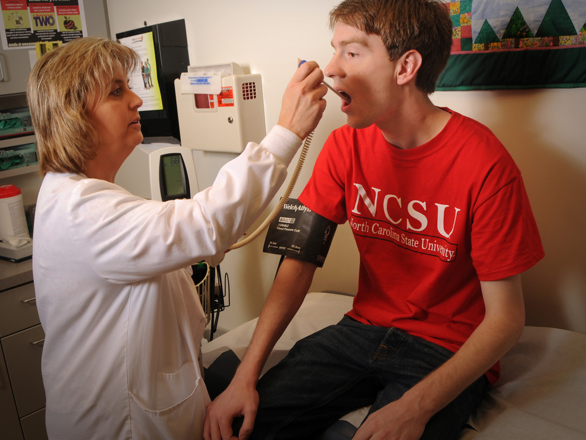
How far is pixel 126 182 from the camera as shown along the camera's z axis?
2966 millimetres

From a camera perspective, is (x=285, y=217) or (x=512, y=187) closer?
(x=512, y=187)

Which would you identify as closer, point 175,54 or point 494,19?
point 494,19

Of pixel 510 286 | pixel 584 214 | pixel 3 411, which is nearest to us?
pixel 510 286

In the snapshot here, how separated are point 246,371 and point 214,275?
3.01 feet

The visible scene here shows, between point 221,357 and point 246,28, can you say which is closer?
point 221,357

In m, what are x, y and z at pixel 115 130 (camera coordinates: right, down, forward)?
(-0.40, -0.20, 1.10)

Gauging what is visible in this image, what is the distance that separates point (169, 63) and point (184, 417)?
1819mm

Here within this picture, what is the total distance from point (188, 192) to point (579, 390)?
1608 millimetres

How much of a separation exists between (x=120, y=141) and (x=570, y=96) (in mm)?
1210

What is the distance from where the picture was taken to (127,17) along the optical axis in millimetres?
2595

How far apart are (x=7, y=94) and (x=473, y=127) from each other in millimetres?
2173

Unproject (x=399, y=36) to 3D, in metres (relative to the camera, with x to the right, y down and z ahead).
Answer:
(0.27, -0.46, 1.20)

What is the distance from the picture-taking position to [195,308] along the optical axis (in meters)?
1.20

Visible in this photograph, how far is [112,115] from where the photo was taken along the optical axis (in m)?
1.09

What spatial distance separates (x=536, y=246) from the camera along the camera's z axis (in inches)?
44.4

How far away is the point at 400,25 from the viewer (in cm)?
120

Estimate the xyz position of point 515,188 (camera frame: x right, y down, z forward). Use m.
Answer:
(0.52, -0.07, 1.12)

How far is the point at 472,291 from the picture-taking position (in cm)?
126

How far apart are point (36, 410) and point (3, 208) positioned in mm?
908

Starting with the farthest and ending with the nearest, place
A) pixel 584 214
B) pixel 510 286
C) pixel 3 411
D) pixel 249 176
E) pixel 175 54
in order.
pixel 175 54
pixel 3 411
pixel 584 214
pixel 510 286
pixel 249 176

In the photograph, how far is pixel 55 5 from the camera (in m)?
2.48

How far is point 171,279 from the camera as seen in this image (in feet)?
3.70
